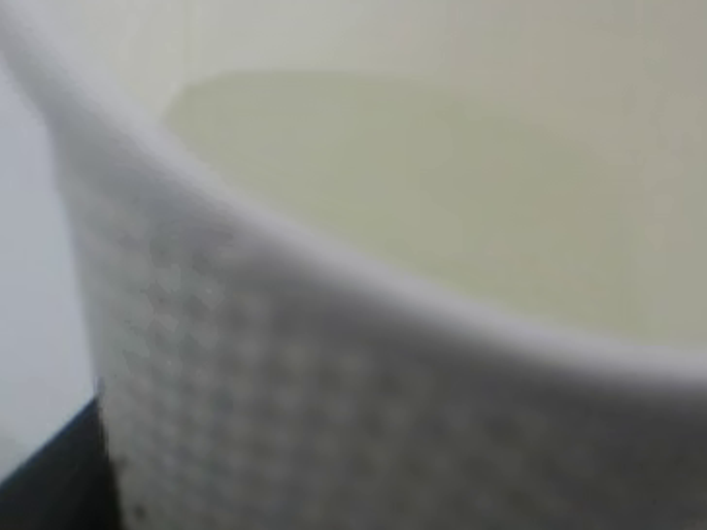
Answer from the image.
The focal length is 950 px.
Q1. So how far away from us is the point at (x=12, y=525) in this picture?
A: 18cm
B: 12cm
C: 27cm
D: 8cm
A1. D

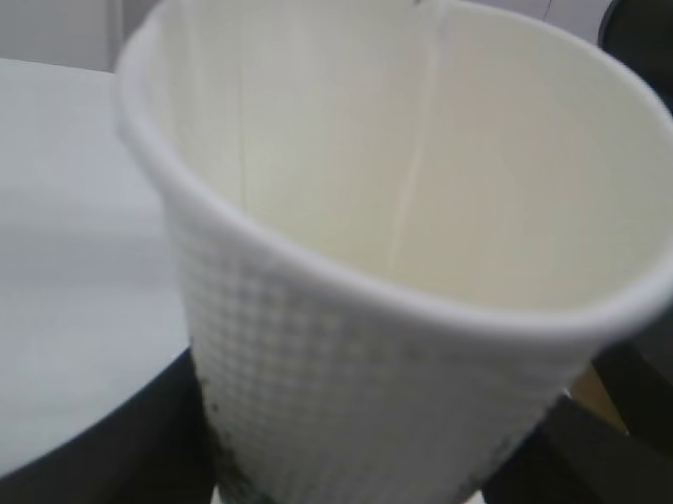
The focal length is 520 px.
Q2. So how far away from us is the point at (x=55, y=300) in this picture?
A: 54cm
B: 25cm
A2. B

